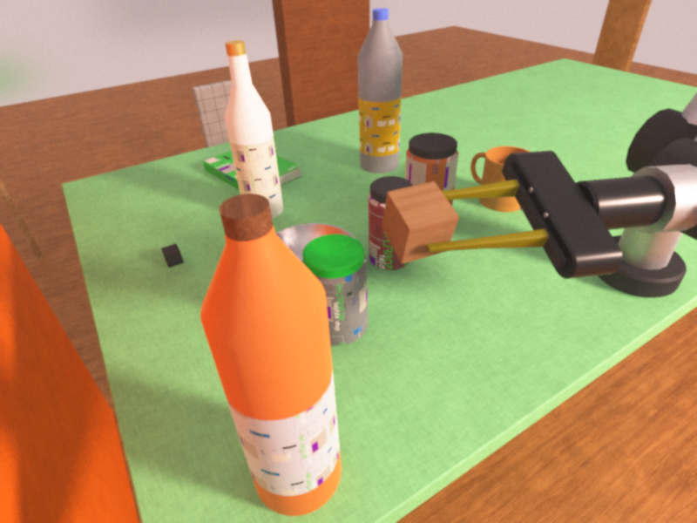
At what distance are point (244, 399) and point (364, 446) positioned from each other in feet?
0.678

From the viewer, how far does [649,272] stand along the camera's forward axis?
63.3cm

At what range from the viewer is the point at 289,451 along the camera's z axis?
0.356 meters

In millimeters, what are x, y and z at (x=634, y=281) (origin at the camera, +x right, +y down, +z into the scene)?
(402, 29, 631)

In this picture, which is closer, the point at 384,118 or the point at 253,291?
the point at 253,291

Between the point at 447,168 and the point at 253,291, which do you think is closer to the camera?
the point at 253,291

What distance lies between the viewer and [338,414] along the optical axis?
20.05 inches

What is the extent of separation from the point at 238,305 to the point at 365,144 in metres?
0.742

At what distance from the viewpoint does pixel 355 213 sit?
0.854m

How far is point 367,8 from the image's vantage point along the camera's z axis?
2.455 metres

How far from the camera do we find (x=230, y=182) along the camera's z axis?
3.156 ft

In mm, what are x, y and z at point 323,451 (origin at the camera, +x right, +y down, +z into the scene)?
(-21, 163, 384)

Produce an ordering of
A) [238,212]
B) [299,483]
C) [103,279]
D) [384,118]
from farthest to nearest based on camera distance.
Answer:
[384,118] → [103,279] → [299,483] → [238,212]

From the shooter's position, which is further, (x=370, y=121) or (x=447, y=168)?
(x=370, y=121)

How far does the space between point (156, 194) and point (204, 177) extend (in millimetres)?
111

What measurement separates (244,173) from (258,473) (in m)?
0.536

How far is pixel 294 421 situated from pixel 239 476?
0.561 feet

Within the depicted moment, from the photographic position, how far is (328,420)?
0.372m

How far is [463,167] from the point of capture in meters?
0.993

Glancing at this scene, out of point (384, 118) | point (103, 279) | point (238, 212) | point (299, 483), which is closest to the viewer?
point (238, 212)

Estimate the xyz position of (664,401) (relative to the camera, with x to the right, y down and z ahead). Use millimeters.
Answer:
(962, 426, 1368)

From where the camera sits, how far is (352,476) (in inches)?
17.80

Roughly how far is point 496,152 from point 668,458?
1023 millimetres
